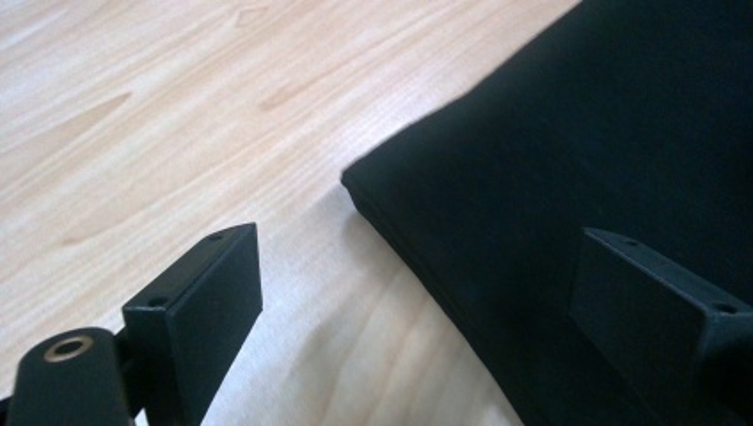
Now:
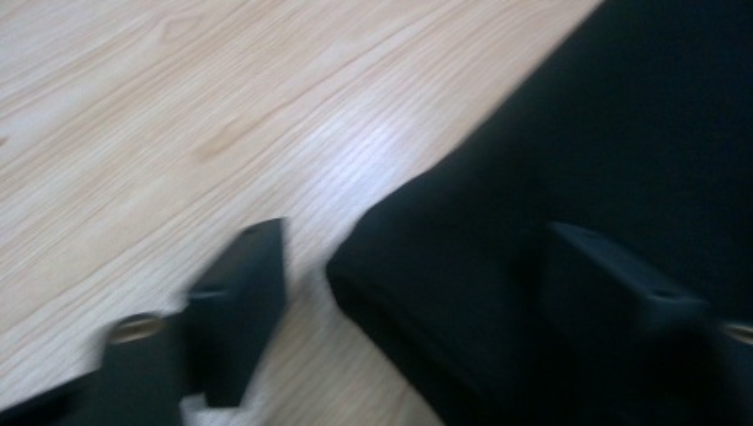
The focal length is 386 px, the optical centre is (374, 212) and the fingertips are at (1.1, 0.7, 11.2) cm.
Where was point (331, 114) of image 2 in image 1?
[362, 80]
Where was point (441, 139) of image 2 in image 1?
[445, 101]
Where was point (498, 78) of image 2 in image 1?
[497, 57]
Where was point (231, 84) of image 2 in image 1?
[287, 57]
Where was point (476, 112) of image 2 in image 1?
[475, 80]
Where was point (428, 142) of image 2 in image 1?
[435, 104]
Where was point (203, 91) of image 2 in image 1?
[266, 62]
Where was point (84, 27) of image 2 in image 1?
[182, 15]
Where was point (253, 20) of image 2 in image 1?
[305, 10]
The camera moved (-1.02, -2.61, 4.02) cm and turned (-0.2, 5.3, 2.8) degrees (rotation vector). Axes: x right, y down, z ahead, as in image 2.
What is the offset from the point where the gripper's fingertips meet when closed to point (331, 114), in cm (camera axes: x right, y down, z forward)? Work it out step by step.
Match in image 1: (362, 80)
Lens distortion: small
Without the rotation = (362, 80) rotated by (0.2, -5.3, -2.8) degrees = (319, 79)
Parallax in y = 79 - 114 = -35 px
Pixels from centre = 79 - 212 = -133 px
Depth = (focal length * move down - pixels from centre * move ahead) / parallax = (386 * (-2.61) - (-133) * 4.02) / (-35) = (-1007.46 - (-534.66)) / (-35) = -472.8 / (-35) = 13.5 cm
Right of the camera = (x - centre x) * depth / focal length = (331 - 374) * 13.5 / 386 = -1.5 cm
Down from the camera = (y - centre y) * depth / focal length = (114 - 212) * 13.5 / 386 = -3.4 cm
From the fingertips = (right, down, depth) - fingertips = (-1.5, -3.4, 13.5) - (1.1, 0.7, 11.2) = (-2.6, -4.1, 2.3) cm
Would the fingertips close on that exact spot? no
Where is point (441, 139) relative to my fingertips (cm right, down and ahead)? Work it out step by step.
Match in image 1: (445, 101)
Lens distortion: small
Without the rotation = (445, 101) rotated by (0.2, -5.3, -2.8) degrees = (403, 98)
Parallax in y = 98 - 139 = -41 px
Pixels from centre = 98 - 212 = -114 px
Depth = (focal length * move down - pixels from centre * move ahead) / parallax = (386 * (-2.61) - (-114) * 4.02) / (-41) = (-1007.46 - (-458.28)) / (-41) = -549.18 / (-41) = 13.4 cm
Right of the camera = (x - centre x) * depth / focal length = (441 - 374) * 13.4 / 386 = 2.3 cm
Down from the camera = (y - centre y) * depth / focal length = (139 - 212) * 13.4 / 386 = -2.5 cm
From the fingertips = (right, down, depth) - fingertips = (2.3, -2.5, 13.4) - (1.1, 0.7, 11.2) = (1.2, -3.2, 2.2) cm
Would the fingertips close on that exact spot? no
